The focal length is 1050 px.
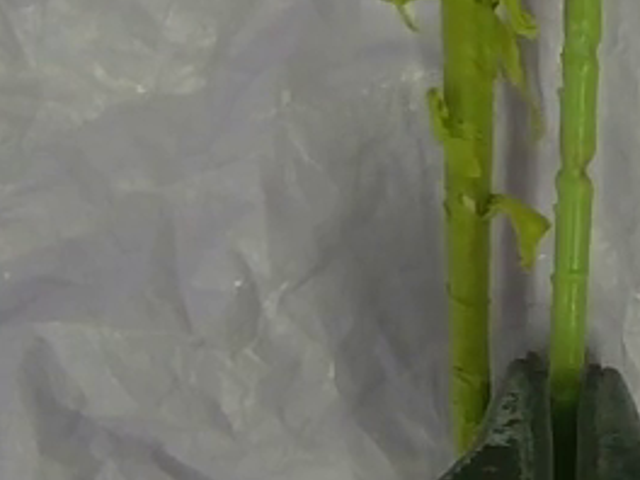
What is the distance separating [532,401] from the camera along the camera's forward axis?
123 mm

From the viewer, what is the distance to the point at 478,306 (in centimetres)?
14.2

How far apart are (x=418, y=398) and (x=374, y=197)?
2.8 cm

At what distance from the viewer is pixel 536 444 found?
110 millimetres

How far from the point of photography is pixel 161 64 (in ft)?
0.48

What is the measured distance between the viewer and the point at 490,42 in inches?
5.45

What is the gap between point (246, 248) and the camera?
0.479ft

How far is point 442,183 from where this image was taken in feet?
0.46

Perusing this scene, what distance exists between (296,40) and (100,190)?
0.03m

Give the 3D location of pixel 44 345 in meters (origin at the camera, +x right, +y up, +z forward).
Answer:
(-0.035, -0.014, 0.149)

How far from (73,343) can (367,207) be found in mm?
42

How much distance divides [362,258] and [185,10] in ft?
0.13

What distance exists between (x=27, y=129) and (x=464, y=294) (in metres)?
0.06

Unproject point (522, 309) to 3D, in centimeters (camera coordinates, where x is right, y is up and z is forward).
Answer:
(2.8, -0.9, 14.2)

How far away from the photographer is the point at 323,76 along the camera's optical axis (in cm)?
14.3

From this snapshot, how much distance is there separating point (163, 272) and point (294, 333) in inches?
0.74

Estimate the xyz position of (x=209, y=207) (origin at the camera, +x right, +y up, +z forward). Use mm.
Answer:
(-14, 4, 146)

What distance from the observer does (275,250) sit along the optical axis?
0.14 metres
